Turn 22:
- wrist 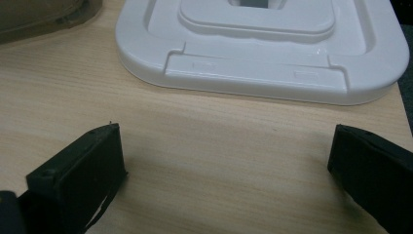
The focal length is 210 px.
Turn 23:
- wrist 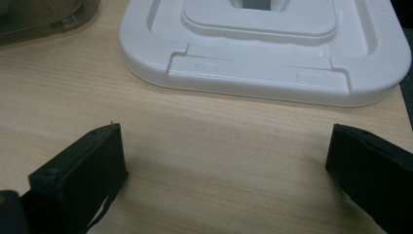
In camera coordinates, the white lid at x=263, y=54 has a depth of twelve centimetres.
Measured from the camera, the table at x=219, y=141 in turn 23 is ten centimetres away.
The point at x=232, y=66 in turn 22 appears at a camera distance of eleven centimetres.
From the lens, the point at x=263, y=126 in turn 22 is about ten centimetres away.
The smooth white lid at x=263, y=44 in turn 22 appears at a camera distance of twelve centimetres.
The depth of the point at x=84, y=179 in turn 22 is six centimetres.
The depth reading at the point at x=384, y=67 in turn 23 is eleven centimetres.
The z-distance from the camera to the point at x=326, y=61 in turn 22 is eleven centimetres.
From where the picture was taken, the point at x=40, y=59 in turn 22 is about thirteen centimetres away.
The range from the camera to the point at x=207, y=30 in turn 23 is thirteen centimetres.
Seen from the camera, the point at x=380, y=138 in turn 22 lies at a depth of seven centimetres.
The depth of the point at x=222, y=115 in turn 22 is eleven centimetres.
